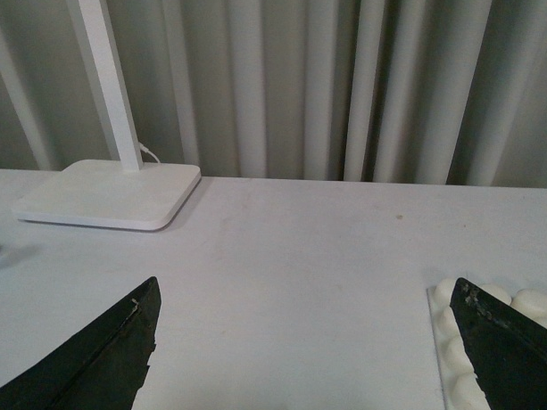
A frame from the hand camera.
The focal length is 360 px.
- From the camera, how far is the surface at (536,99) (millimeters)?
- ~489 millimeters.
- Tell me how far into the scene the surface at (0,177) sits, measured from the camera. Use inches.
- ~22.0 inches.
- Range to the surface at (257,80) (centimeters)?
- ~50.3 centimeters.
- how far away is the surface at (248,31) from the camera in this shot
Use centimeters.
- ~47.4 centimeters.
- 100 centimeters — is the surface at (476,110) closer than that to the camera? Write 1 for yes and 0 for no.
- 1
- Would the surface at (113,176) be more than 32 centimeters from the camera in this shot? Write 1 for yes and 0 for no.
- 1
